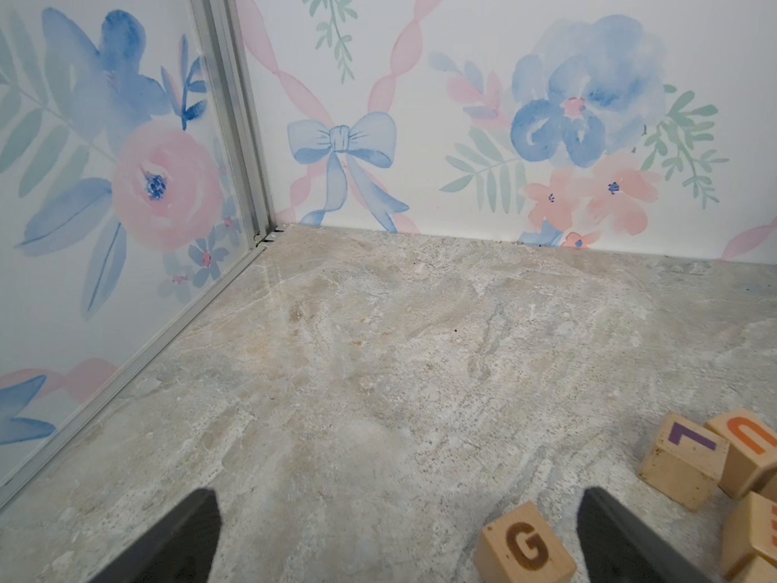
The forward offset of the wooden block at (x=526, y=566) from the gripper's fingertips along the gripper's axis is 3.0 centimeters.
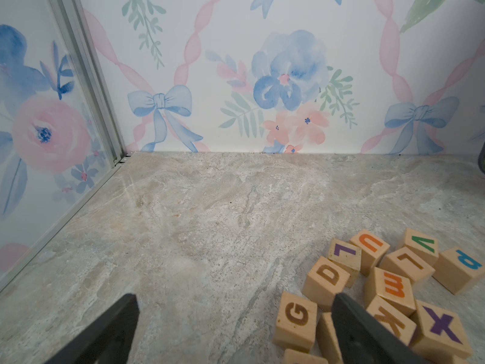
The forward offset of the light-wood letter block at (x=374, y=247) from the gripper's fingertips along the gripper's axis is 10.4 centimeters.
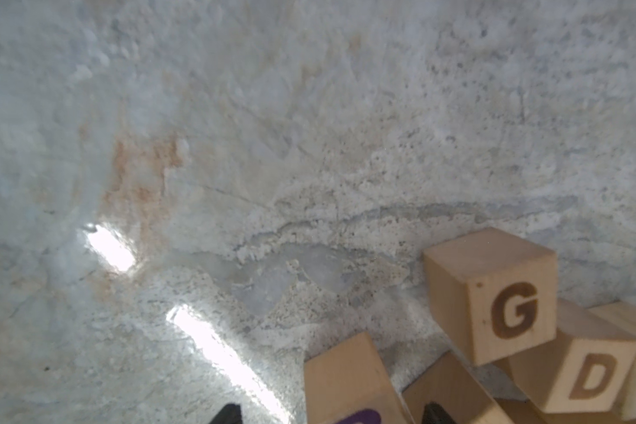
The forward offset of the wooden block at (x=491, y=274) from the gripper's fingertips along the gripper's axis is 1.0 centimeters.
